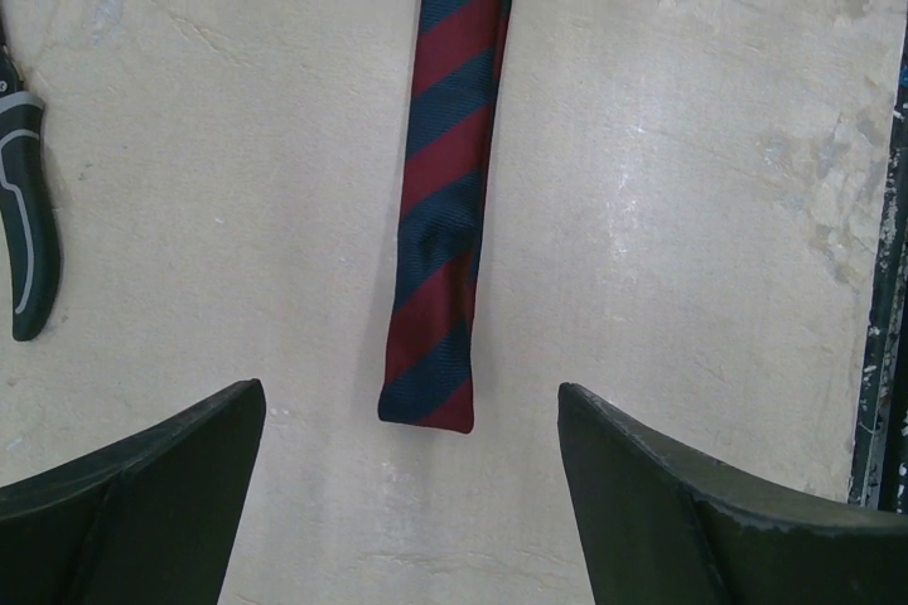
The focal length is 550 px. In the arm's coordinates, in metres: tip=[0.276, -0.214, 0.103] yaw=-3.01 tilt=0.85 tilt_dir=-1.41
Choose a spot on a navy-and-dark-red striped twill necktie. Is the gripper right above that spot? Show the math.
Navy-and-dark-red striped twill necktie: at (426, 393)
Going straight down, the gripper lands at: (420, 372)
Offset right in the image: about 0.003 m
Offset up in the image: about -0.007 m
Image right, in the arm's axes = (cos(yaw), sin(yaw)) = (cos(-3.01), sin(-3.01)) = (-0.991, -0.131)
Image up, in the arm's axes = (-sin(yaw), cos(yaw)) = (0.131, -0.991)
Move = offset right * image right + offset up * image up = 0.003 * (-0.991, -0.131) + (-0.007) * (0.131, -0.991) = (-0.004, 0.007) m
Goal = tip + move = (0.276, -0.214) + (-0.004, 0.007) = (0.272, -0.207) m
Distance to move = sqrt((-0.004)^2 + 0.007^2) = 0.008 m
Lined up (within 0.02 m)? 0.008 < 0.02, so yes
